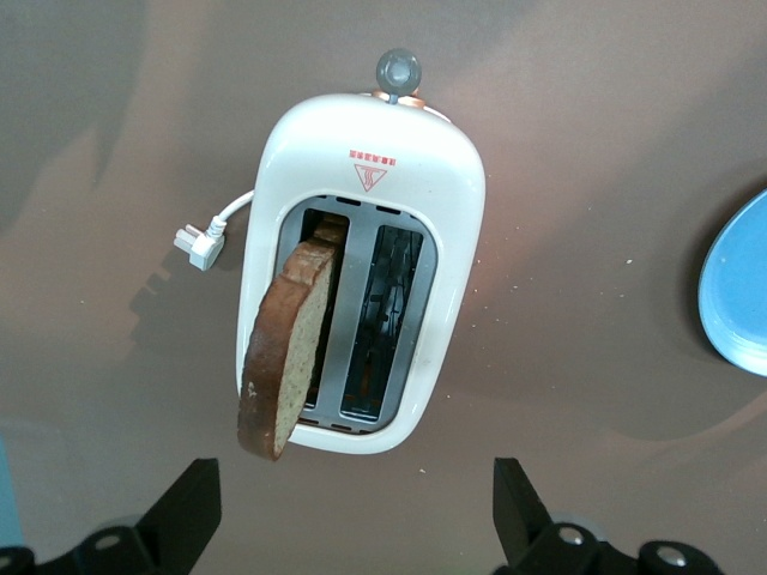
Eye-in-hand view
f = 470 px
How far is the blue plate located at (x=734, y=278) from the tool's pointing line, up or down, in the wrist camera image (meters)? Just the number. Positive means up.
0.053
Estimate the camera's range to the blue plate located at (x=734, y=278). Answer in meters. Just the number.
0.413
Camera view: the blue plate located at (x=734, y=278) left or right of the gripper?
right
